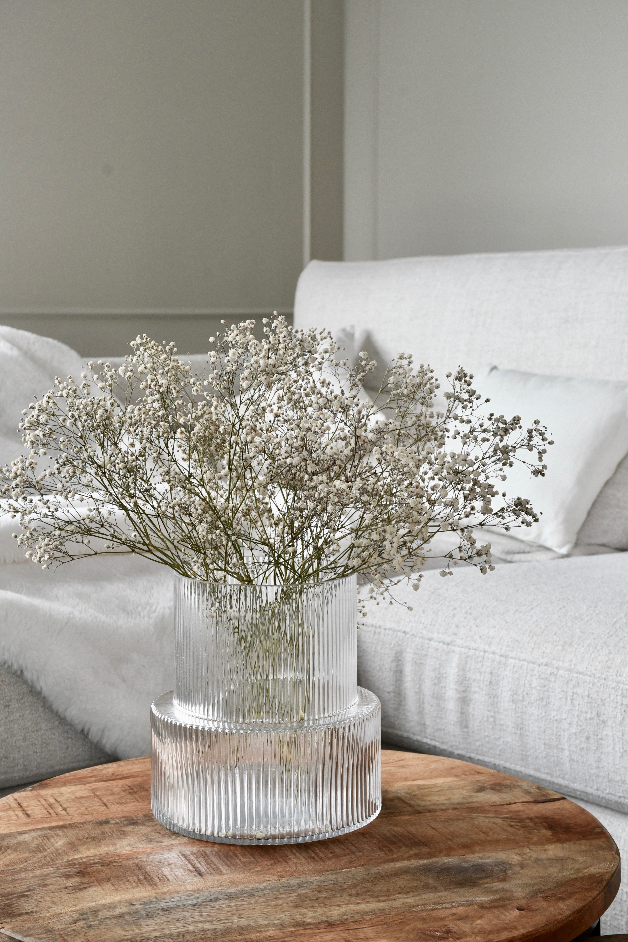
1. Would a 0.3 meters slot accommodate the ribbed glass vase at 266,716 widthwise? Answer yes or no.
Yes
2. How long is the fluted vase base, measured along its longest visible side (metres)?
0.19 meters
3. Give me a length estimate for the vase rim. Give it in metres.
0.15 meters
